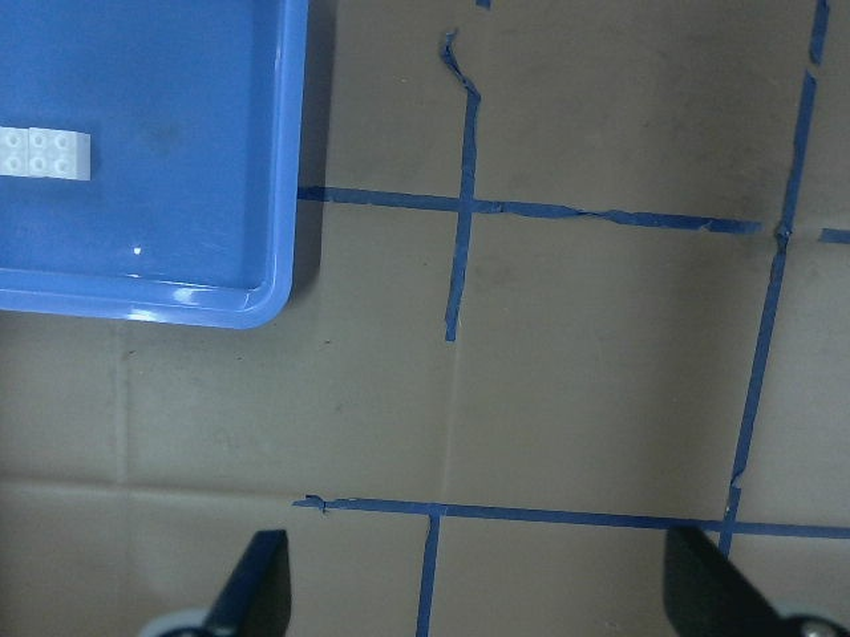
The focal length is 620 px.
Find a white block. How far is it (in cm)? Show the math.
Position in the image: (13, 138)
Endpoints: (14, 129), (14, 175)
Size in the image = 175 - 129 = 46 px
True size ≈ 3.1 cm
Depth = focal length * true size / size in the image = 620 * 3.1 / 46 = 41.8 cm
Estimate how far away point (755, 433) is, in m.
0.486
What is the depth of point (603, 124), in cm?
43.9
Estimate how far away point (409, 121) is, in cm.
43.6
